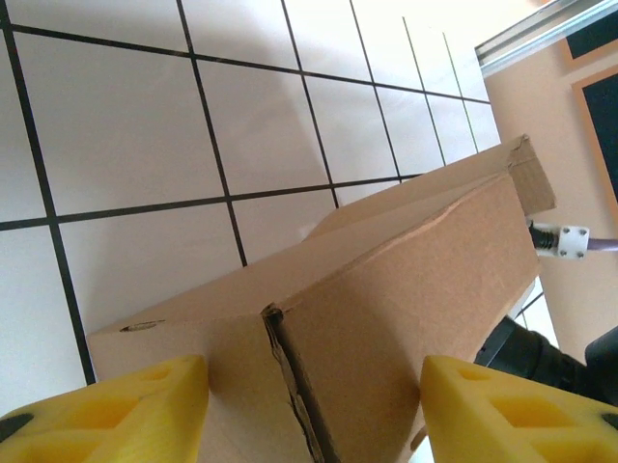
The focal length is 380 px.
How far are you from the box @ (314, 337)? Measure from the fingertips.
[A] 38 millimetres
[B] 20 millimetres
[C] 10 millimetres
[B] 20 millimetres
